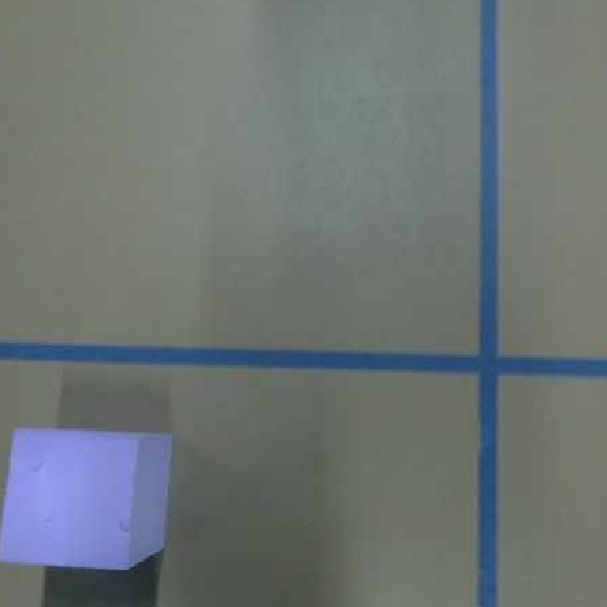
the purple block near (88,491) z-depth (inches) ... 12
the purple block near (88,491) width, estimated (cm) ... 8
